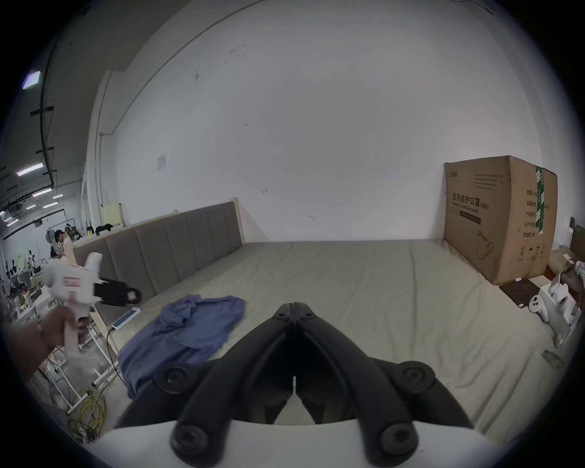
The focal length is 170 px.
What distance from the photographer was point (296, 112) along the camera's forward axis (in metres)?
0.988

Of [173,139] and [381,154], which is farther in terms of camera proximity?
[173,139]

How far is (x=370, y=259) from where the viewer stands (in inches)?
31.20

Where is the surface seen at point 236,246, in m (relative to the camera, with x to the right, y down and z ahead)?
(-0.429, 0.095, 1.276)

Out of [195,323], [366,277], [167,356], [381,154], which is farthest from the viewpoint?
[381,154]

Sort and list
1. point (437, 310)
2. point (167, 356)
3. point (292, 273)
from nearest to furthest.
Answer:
point (167, 356)
point (437, 310)
point (292, 273)

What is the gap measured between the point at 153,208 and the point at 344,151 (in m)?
2.381

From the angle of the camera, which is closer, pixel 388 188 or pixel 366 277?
pixel 366 277

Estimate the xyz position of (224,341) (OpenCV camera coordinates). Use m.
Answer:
(-0.190, 0.301, 0.401)

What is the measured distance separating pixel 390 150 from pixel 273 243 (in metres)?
1.015

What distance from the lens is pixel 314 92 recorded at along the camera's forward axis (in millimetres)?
901

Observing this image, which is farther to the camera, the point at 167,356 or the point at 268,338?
the point at 167,356

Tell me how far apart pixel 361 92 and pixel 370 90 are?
0.064 m

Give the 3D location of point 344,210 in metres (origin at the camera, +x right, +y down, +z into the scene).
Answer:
(0.339, -0.155, 1.080)

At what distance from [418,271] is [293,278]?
21.50 inches

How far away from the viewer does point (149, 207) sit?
6.199 feet

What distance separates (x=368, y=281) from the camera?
613 mm

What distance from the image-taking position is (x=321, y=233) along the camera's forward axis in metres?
1.175

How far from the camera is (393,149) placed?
859 mm

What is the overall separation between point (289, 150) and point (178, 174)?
1.264m

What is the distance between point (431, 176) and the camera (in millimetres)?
813

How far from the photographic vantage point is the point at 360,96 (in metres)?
0.816

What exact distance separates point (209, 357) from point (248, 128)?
1.376m
